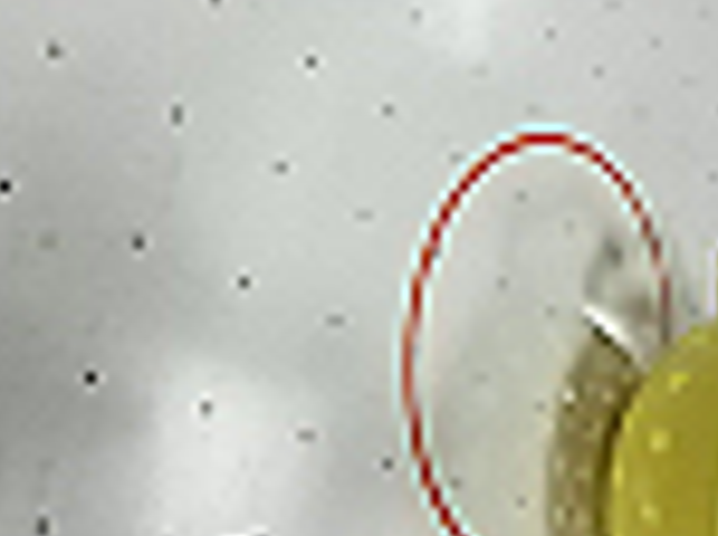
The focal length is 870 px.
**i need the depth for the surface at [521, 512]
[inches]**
9.3

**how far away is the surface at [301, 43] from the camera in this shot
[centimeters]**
19.3

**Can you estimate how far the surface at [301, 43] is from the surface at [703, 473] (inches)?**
5.4

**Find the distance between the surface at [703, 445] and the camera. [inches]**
8.2

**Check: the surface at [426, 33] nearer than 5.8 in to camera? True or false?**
false

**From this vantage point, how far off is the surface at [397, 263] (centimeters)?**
20.8

